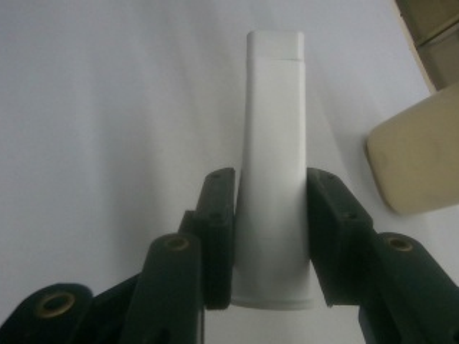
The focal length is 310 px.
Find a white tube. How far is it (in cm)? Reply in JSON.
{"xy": [273, 172], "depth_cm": 8.1}
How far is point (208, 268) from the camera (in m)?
0.067
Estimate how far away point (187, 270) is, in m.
0.054
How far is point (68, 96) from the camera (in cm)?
14.7
